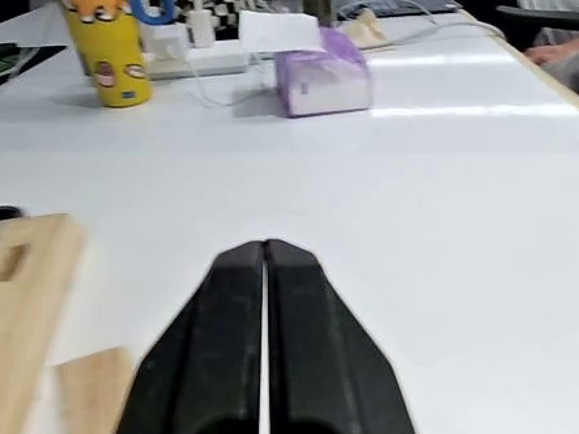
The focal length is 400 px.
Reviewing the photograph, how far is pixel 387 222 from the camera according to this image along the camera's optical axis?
297 mm

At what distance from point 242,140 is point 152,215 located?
147 millimetres

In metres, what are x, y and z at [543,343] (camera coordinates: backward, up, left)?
(-0.210, -0.064, -0.127)

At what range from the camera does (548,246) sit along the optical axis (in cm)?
27.0

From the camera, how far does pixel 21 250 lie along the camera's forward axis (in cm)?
24.2

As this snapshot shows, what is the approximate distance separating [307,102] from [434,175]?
6.84 inches

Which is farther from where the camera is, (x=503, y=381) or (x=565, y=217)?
(x=565, y=217)

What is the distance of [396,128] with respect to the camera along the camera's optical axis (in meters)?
0.424

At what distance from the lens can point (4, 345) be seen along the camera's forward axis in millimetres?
184

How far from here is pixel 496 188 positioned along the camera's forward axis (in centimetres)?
32.8

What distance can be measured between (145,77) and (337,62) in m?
0.255

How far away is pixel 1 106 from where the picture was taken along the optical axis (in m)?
0.540

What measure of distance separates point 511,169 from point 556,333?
6.82 inches

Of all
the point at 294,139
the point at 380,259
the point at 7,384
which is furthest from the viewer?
the point at 294,139

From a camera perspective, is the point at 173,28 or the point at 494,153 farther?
the point at 173,28

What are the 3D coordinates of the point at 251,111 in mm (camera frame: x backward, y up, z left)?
(-485, 127, 46)

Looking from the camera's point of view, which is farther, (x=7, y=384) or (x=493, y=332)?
(x=493, y=332)

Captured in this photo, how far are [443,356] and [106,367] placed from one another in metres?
0.165

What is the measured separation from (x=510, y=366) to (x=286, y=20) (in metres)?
0.429

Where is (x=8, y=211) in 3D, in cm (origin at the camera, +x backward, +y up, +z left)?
(-31.6, 0.5, 23.6)

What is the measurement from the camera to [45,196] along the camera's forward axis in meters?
0.341

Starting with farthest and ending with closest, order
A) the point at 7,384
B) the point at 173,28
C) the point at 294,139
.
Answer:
the point at 173,28 → the point at 294,139 → the point at 7,384

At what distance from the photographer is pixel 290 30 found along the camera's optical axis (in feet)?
1.523
